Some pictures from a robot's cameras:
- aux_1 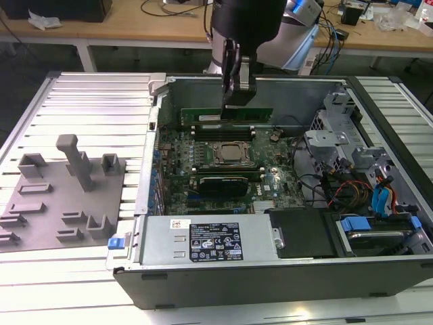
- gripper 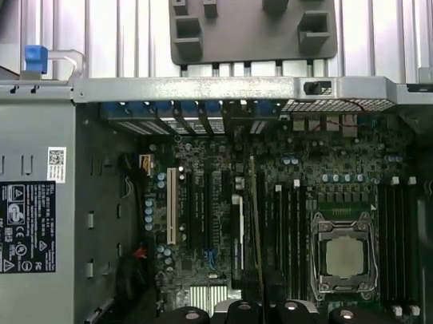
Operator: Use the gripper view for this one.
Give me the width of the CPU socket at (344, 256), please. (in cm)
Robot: around 7.2 centimeters
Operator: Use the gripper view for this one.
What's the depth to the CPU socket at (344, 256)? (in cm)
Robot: around 36.4 centimeters
